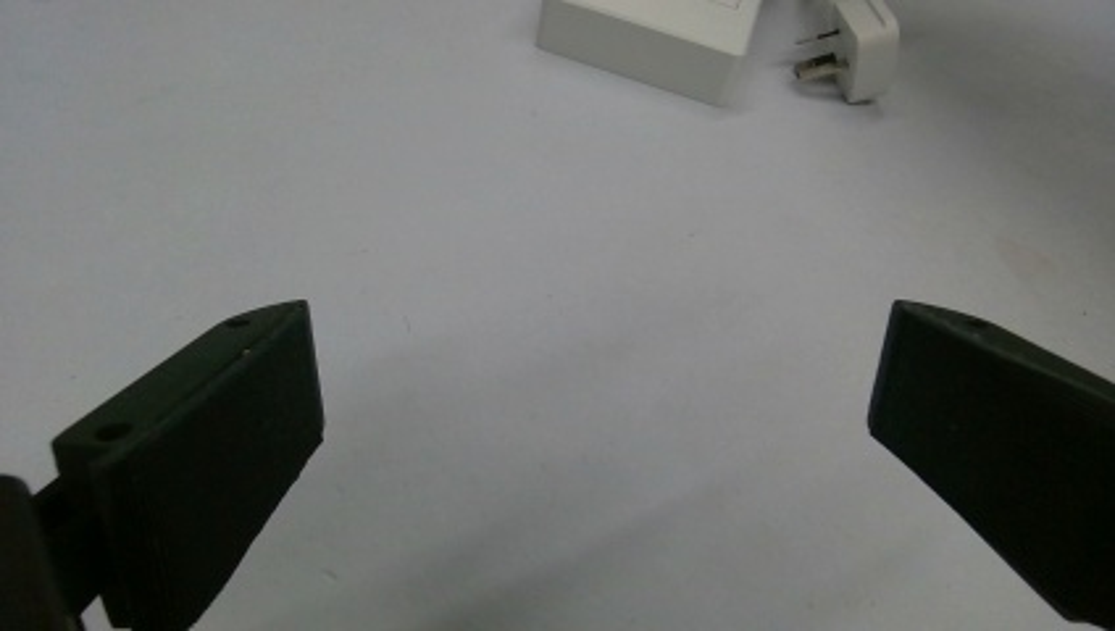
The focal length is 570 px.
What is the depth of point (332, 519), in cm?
12.7
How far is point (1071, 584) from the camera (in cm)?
6.6
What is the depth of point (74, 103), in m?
0.19
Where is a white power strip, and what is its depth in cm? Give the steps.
Location: (666, 43)
Endpoints: (558, 52), (742, 52)
Size in pixels = 742 − 558 = 184 px
True size ≈ 7.5 cm
Depth = focal length × true size / size in pixels = 570 × 7.5 / 184 = 23.2 cm
